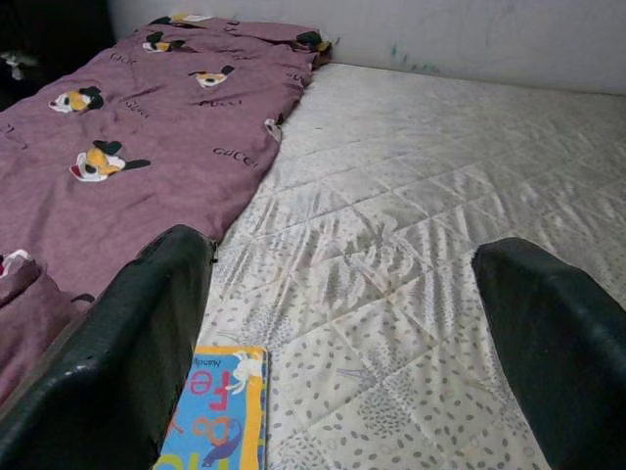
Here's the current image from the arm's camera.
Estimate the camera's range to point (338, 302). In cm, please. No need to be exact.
Somewhere near 53 centimeters.
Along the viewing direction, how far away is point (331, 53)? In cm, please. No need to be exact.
I'd say 132 centimeters.
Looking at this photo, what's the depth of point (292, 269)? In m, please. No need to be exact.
Estimated at 0.57 meters.
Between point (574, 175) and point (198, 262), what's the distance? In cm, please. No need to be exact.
Close to 95 centimeters.
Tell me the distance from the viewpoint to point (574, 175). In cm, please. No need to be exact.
It's about 84 centimeters away.
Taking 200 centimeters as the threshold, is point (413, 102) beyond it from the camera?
Nope.
